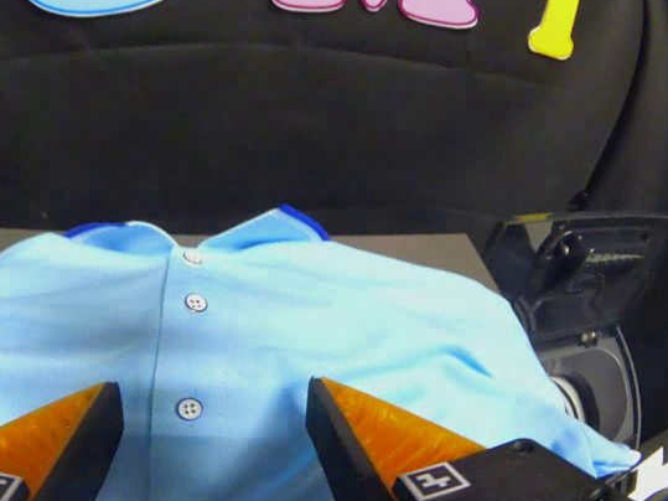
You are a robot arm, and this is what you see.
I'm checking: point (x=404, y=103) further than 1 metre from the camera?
No.
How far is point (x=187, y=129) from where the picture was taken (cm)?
Roughly 60.7 centimetres from the viewpoint.
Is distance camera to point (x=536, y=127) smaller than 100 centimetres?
Yes.
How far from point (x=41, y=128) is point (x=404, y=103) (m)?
Around 0.639 metres.
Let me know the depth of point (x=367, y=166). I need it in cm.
Point (x=367, y=166) sits about 74.8 centimetres away.
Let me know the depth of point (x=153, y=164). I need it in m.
0.635 metres.
